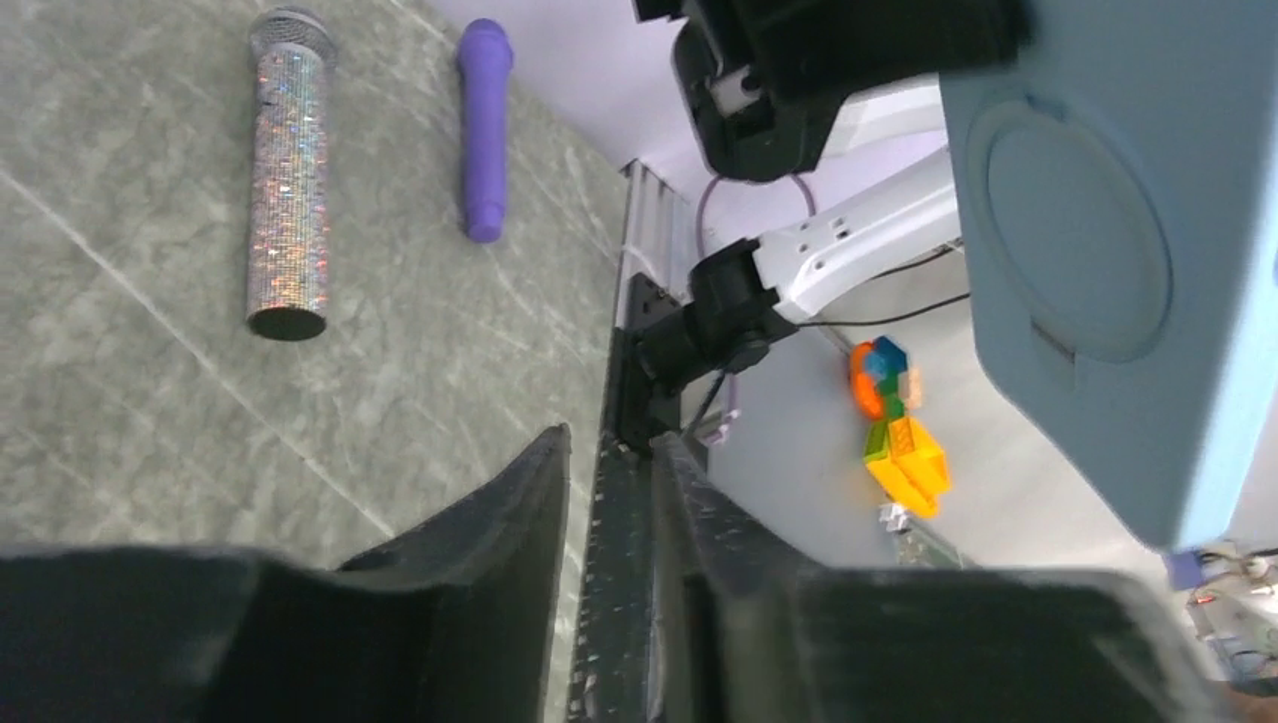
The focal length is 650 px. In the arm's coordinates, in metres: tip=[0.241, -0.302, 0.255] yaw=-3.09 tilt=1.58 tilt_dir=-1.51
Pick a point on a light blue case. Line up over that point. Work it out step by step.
Light blue case: at (1115, 136)
Where the gripper would land: (610, 441)
Gap right in the picture ≈ 0.007 m
Gap up in the picture ≈ 0.006 m
Picture right, in the arm's axes = (cos(yaw), sin(yaw)) = (cos(-3.09), sin(-3.09)) = (-0.999, -0.052)
Picture up, in the arm's axes = (-sin(yaw), cos(yaw)) = (0.052, -0.999)
Move = gap right · picture right + gap up · picture up = 0.007 · (-0.999, -0.052) + 0.006 · (0.052, -0.999) = (-0.007, -0.006) m
New position = tip + move = (0.241, -0.302) + (-0.007, -0.006) = (0.234, -0.308) m
Length of the move = √((-0.007)² + (-0.006)²) = 0.009 m
Lined up to begin with (within 0.02 m)? 0.009 < 0.02, so yes
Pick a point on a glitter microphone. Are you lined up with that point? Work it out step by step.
Glitter microphone: at (294, 51)
Where the gripper would land: (610, 441)
Gap right in the picture ≈ -0.116 m
Gap up in the picture ≈ 0.324 m
Picture right, in the arm's axes = (cos(yaw), sin(yaw)) = (cos(-3.09), sin(-3.09)) = (-0.999, -0.052)
Picture up, in the arm's axes = (-sin(yaw), cos(yaw)) = (0.052, -0.999)
Move = gap right · picture right + gap up · picture up = -0.116 · (-0.999, -0.052) + 0.324 · (0.052, -0.999) = (0.133, -0.318) m
New position = tip + move = (0.241, -0.302) + (0.133, -0.318) = (0.374, -0.620) m
Length of the move = √(0.133² + (-0.318)²) = 0.345 m
Lined up (within 0.02 m)? 0.345 ≥ 0.02, so no
